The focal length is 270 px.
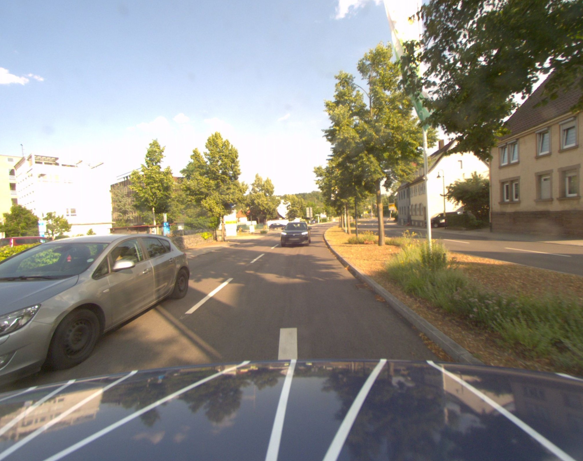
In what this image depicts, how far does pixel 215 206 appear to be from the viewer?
834 inches

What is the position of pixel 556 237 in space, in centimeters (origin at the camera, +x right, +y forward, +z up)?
(1619, 1613, -41)

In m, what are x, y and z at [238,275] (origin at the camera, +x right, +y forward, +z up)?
(-1.78, 8.90, -1.48)

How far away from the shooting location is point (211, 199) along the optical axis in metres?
21.3

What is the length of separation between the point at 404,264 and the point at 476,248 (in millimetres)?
8481

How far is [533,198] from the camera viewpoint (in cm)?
1780

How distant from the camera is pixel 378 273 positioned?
7.98 metres

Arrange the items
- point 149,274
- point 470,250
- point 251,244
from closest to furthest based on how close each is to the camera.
point 149,274, point 470,250, point 251,244

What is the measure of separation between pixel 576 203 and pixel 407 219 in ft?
109

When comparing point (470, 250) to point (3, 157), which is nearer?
point (470, 250)

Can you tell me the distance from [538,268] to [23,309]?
1182 cm

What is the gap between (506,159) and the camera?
67.8 feet

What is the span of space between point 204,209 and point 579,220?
23.5m

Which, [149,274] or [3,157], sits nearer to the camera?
[149,274]

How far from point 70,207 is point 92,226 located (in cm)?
559

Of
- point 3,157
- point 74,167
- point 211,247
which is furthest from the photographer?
point 3,157

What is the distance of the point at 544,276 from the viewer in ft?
21.3

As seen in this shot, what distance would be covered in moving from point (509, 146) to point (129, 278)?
25486 mm

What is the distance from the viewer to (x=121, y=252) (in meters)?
4.29

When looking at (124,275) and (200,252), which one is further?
(200,252)

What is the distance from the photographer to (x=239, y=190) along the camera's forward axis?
76.5ft

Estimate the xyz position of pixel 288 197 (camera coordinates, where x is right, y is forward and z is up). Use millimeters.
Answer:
(-895, 59888, 7535)

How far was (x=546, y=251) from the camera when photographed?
1217 centimetres
